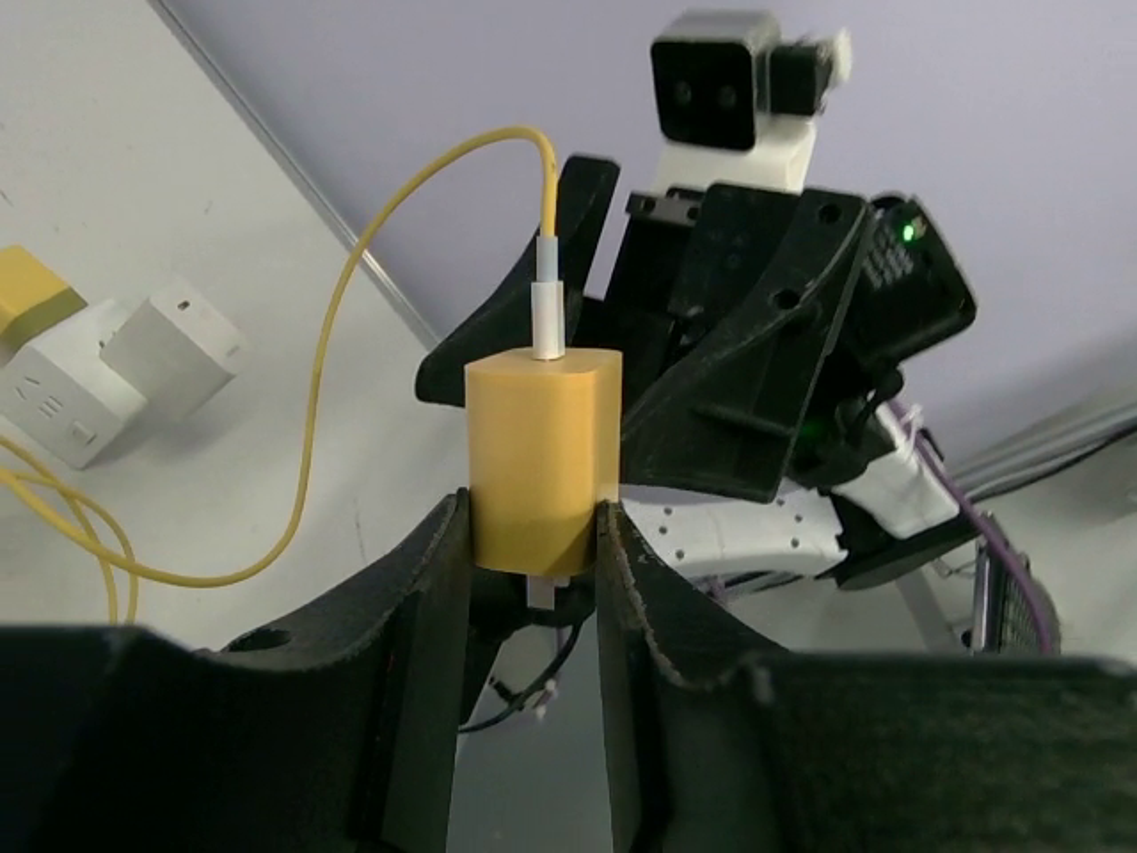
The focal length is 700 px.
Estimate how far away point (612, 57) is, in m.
0.622
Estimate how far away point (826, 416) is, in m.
0.341
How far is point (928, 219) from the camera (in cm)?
28.2
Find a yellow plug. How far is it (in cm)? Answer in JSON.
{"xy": [542, 418], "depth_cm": 13.7}
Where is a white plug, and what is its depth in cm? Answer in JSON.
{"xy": [174, 347], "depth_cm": 35.0}
